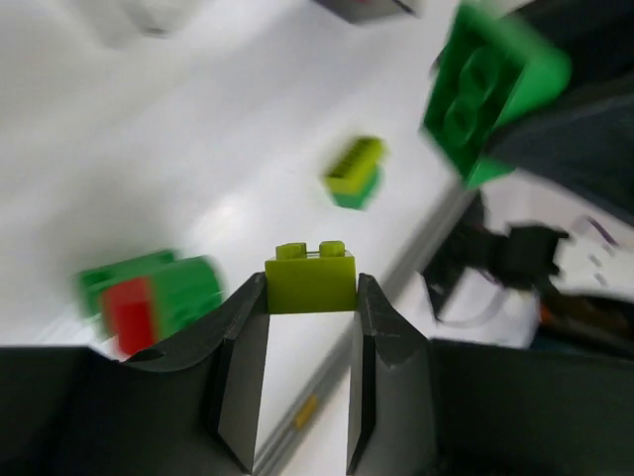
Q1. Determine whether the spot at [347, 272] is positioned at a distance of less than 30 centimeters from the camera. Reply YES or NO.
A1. YES

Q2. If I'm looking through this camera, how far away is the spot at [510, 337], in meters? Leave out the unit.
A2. 0.911

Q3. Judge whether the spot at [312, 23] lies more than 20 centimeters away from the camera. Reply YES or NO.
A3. YES

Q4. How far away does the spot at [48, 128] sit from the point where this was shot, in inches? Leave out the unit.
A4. 8.3

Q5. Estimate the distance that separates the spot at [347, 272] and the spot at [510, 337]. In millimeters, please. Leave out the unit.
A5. 919

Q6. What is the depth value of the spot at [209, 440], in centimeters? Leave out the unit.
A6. 7.3

